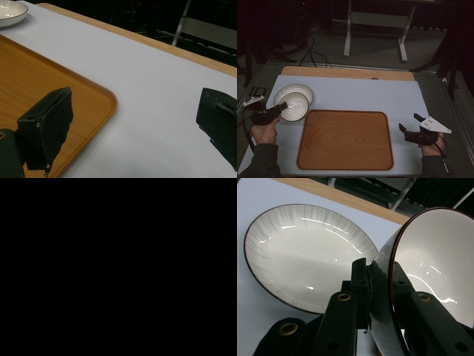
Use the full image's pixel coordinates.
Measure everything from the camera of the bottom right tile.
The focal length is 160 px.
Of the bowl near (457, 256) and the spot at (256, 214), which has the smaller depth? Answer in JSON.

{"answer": "bowl near (457, 256)"}

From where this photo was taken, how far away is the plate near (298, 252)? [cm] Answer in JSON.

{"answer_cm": 22.8}

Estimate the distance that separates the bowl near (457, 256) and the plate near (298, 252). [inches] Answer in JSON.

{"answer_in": 7.8}

